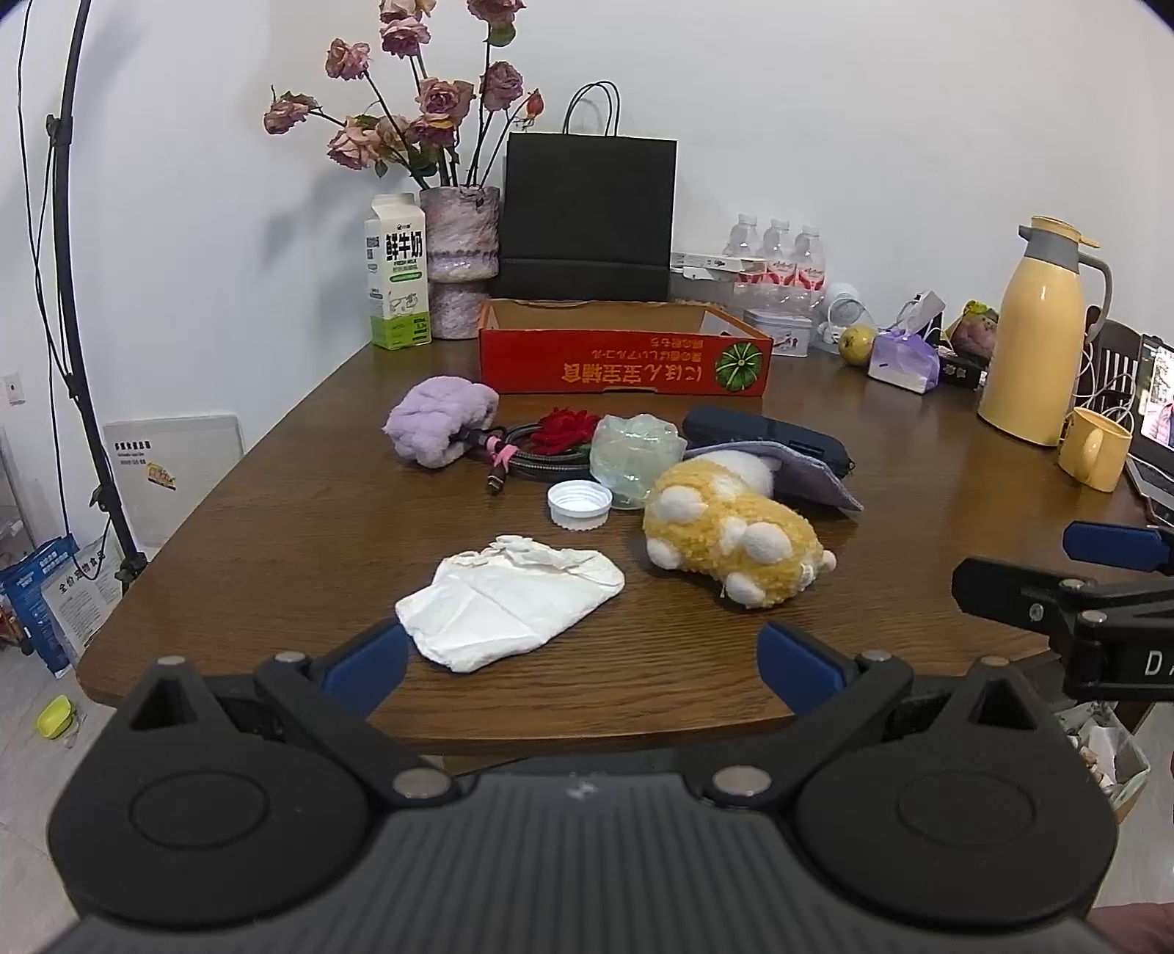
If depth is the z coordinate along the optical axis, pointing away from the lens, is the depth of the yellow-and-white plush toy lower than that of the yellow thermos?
yes

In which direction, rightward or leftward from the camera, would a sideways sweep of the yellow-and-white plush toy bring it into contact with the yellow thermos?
rightward

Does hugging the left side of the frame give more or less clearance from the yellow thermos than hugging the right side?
more

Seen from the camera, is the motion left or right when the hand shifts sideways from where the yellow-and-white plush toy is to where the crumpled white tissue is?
left

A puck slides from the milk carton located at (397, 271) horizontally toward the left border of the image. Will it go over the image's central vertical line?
no

